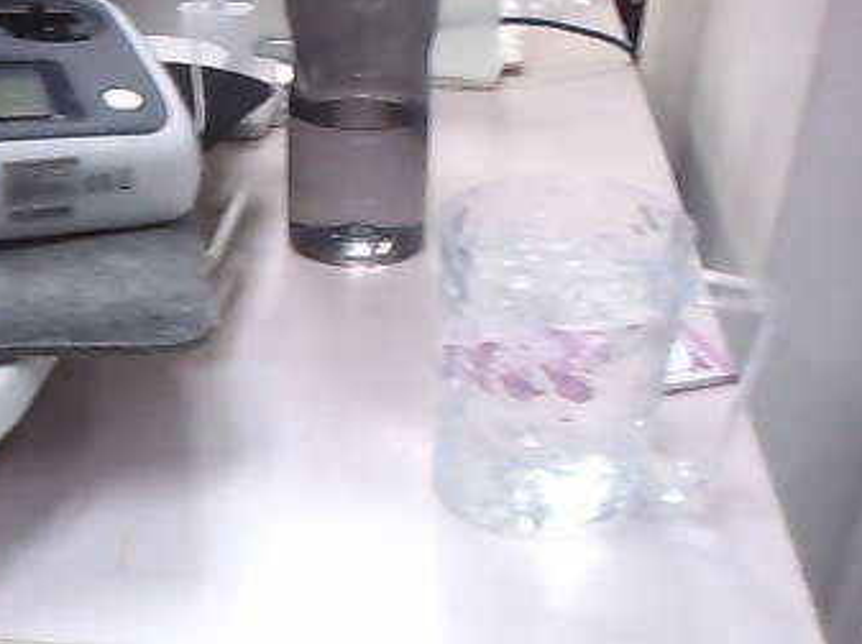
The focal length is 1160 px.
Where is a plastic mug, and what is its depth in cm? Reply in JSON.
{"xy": [558, 353], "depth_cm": 33.4}
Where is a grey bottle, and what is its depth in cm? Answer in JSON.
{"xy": [359, 44], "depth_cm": 51.5}
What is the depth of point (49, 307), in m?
0.362
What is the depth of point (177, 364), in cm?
47.9
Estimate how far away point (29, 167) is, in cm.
38.9
